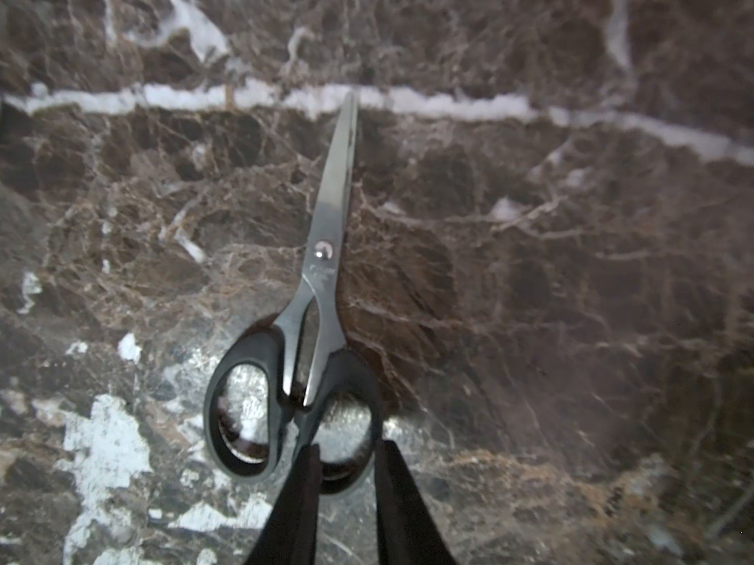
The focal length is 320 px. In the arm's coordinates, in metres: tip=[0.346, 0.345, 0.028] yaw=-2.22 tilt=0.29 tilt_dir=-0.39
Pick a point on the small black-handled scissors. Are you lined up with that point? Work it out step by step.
Small black-handled scissors: pixel (325, 254)
Going straight down, the gripper lands at: (345, 431)
Gap right in the picture ≈ -0.007 m
Gap up in the picture ≈ 0.057 m
Picture right, in the arm's axes = (cos(yaw), sin(yaw)) = (cos(-2.22), sin(-2.22)) = (-0.605, -0.797)
Picture up, in the arm's axes = (-sin(yaw), cos(yaw)) = (0.797, -0.605)
Move = gap right * picture right + gap up * picture up = -0.007 * (-0.605, -0.797) + 0.057 * (0.797, -0.605) = (0.050, -0.029) m
Goal = tip + move = (0.346, 0.345) + (0.050, -0.029) = (0.396, 0.316) m
Length of the move = sqrt(0.050^2 + (-0.029)^2) = 0.058 m
Lined up (within 0.02 m)? 0.058 >= 0.02, so no
